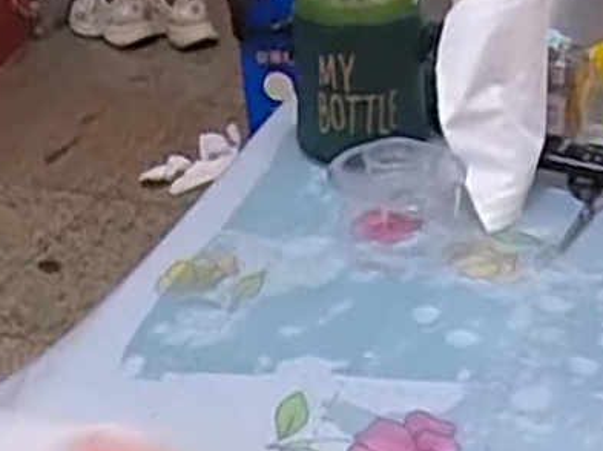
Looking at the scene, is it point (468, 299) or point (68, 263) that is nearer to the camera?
point (468, 299)

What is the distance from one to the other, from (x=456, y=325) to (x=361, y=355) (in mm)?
73

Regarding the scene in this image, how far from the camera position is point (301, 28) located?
34.39 inches

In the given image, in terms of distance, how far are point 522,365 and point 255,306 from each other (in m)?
0.186

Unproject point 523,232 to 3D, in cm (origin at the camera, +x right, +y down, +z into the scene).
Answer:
(16.4, 0.5, 81.4)

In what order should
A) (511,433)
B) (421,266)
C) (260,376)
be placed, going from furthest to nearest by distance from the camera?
(421,266) → (260,376) → (511,433)

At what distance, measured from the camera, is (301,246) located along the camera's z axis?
2.675 feet

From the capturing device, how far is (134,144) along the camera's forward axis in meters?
1.920

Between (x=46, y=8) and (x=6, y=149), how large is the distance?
1.610 ft

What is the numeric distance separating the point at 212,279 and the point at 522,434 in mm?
261

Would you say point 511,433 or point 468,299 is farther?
point 468,299

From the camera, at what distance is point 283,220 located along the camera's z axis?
85.3 cm

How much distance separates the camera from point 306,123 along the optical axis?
3.114 feet

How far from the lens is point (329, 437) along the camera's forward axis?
0.627m

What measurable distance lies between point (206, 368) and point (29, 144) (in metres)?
1.349

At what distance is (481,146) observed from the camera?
2.678 feet

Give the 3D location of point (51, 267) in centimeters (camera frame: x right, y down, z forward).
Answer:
(-36.9, 6.4, 165.5)

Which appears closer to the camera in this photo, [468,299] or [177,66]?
[468,299]

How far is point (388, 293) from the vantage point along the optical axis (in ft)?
2.471

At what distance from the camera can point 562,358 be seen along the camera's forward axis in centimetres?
67.9

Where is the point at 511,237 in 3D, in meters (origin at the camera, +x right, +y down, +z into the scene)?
(0.154, 0.009, 0.809)

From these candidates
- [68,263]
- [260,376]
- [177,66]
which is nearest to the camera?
[260,376]

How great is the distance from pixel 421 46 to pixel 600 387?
1.108 feet
